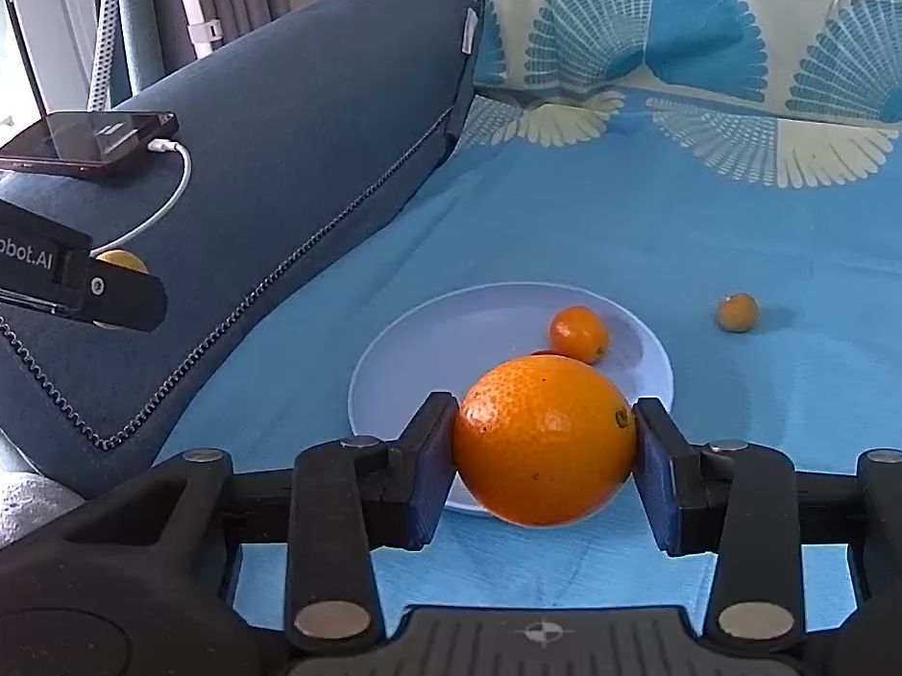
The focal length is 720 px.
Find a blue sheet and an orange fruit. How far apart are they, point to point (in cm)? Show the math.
Blue sheet: pixel (626, 221), depth ≈ 59.5 cm
Orange fruit: pixel (546, 429), depth ≈ 11.8 cm
Gap across the image ≈ 8.3 cm
Depth gap = 59.5 - 11.8 = 47.7 cm
Distance = √(gap across the image² + depth gap²) = √(8.3² + 47.7²) = 48.4 cm
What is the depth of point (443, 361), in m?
0.46
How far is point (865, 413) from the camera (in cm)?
40.2
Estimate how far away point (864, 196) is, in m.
0.59
